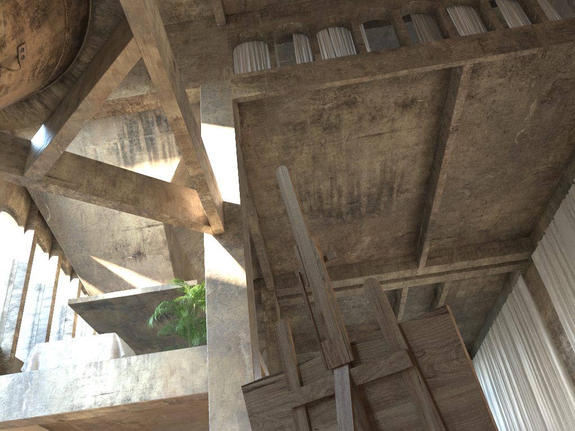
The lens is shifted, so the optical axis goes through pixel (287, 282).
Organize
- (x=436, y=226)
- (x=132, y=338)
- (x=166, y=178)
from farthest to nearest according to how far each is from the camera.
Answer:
(x=436, y=226)
(x=132, y=338)
(x=166, y=178)

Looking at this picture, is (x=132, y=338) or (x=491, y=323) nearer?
(x=132, y=338)

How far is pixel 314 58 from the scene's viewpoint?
979 cm

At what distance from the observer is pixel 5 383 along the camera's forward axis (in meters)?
7.20

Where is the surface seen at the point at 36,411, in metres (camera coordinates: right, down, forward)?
(-3.52, 1.82, 6.92)

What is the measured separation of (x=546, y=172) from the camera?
509 inches

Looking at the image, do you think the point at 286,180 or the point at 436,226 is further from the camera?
the point at 436,226

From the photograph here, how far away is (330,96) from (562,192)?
23.9 feet

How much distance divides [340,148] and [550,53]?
4560 millimetres

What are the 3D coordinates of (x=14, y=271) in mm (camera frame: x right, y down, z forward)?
(-5299, -211, 9592)

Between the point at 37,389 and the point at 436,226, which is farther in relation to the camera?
the point at 436,226

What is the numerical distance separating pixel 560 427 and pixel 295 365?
1631cm

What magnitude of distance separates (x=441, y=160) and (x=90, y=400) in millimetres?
8970

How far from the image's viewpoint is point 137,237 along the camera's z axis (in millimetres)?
10212

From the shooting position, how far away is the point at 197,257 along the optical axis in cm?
1218

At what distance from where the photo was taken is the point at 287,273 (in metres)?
15.7

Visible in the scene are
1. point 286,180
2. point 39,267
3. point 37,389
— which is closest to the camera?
point 286,180

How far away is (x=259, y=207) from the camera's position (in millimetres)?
12882

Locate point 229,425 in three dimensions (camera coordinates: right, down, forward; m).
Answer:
(-0.71, 1.78, 6.12)

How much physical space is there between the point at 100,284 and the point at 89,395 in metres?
3.88

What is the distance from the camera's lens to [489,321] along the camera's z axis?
20.1 m

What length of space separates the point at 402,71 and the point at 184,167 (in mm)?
4654

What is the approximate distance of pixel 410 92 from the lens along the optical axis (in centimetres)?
1027
